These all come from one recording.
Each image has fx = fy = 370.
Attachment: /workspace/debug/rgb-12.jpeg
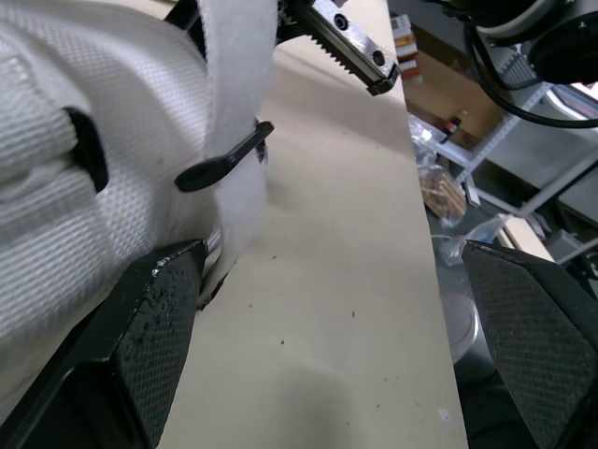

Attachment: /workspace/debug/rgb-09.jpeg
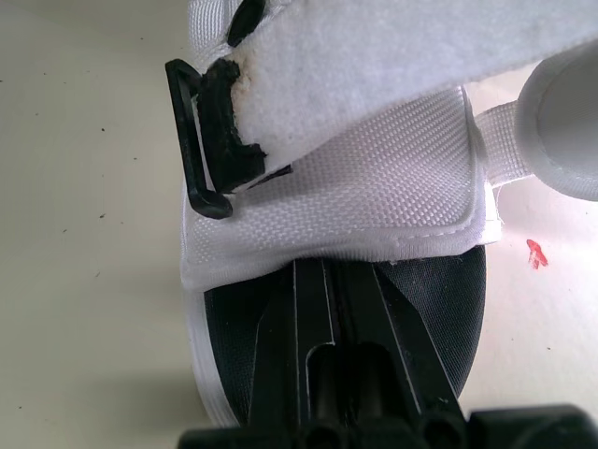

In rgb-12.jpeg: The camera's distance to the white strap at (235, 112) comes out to 83mm.
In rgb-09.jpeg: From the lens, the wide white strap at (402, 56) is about 52mm away.
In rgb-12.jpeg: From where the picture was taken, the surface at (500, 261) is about 85mm away.
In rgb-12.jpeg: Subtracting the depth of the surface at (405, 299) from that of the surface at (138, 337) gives -105mm.
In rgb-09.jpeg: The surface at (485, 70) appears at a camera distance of 52mm.
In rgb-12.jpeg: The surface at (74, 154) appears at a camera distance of 64mm.
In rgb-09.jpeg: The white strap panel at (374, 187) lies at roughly 82mm from the camera.
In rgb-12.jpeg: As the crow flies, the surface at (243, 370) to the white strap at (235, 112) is 80mm.
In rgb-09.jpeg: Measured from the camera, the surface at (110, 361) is 97mm away.
